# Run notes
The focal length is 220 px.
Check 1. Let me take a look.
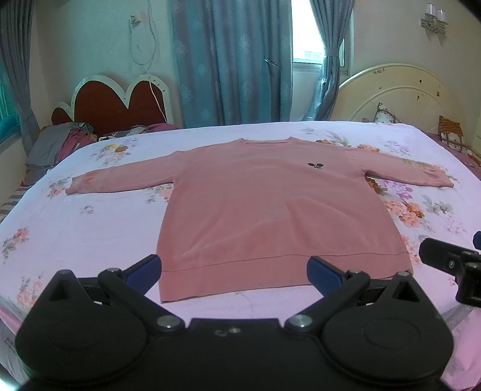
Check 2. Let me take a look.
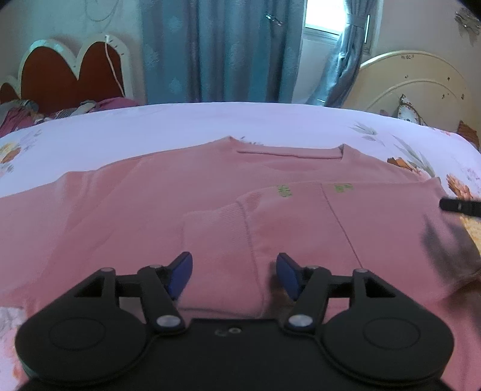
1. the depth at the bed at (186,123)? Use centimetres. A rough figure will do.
About 37 centimetres
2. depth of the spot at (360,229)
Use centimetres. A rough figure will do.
About 20 centimetres
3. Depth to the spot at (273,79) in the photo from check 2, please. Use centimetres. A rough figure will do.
About 107 centimetres
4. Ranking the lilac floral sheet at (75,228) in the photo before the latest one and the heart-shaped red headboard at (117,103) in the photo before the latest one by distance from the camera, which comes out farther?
The heart-shaped red headboard
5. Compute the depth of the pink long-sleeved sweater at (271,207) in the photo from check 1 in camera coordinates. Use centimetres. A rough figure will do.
About 45 centimetres
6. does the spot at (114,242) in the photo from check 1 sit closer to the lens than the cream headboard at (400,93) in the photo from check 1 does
Yes
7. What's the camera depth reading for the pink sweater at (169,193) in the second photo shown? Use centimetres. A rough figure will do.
About 23 centimetres
